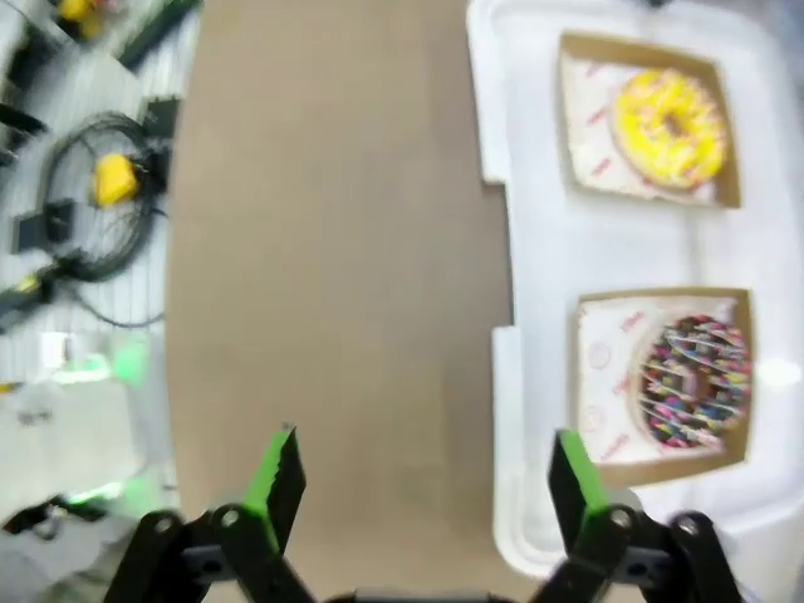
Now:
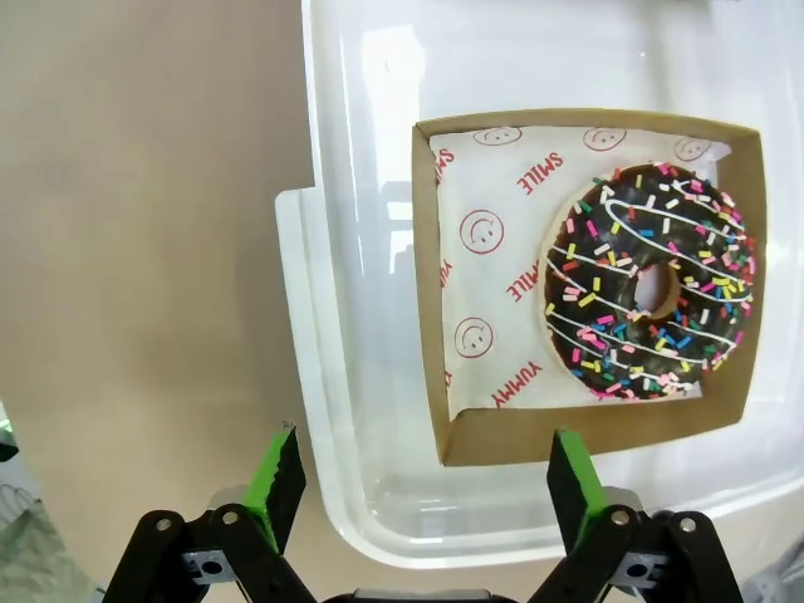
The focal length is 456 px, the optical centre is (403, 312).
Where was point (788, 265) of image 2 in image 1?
[772, 365]
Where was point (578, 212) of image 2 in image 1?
[654, 344]
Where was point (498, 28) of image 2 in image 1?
[610, 236]
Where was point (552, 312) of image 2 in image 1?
[640, 397]
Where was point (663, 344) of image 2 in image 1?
[698, 412]
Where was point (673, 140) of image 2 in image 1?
[704, 300]
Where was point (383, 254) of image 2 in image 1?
[545, 368]
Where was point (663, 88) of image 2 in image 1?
[699, 267]
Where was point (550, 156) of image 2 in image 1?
[637, 312]
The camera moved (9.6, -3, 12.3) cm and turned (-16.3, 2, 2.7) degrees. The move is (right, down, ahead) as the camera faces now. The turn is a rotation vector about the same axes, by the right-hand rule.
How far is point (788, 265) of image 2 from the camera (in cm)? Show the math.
Same point in image 1: (772, 365)
Lens distortion: too large to triangulate
Estimated depth ~ 17.6 cm
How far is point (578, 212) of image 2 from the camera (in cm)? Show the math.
Same point in image 1: (654, 344)
Lens distortion: too large to triangulate
Estimated depth ~ 15.1 cm
